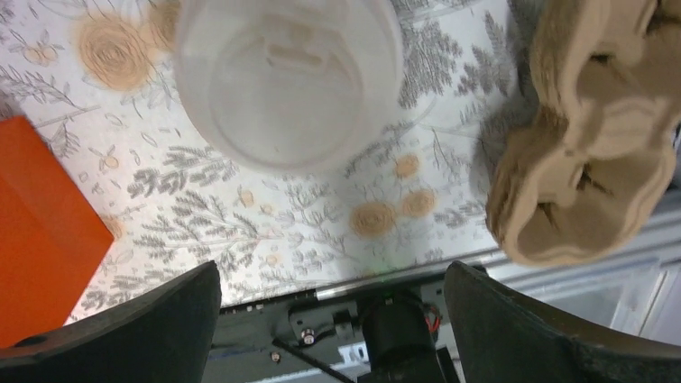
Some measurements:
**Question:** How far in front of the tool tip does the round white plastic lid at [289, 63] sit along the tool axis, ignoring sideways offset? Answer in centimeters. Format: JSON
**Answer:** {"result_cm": 5.3}

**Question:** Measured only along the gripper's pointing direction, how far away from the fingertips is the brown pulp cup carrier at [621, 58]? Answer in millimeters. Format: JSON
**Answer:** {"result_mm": 152}

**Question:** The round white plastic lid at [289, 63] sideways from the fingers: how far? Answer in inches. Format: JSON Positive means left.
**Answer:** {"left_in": 0.6}

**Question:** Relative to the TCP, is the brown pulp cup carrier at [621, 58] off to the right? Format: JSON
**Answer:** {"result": true}

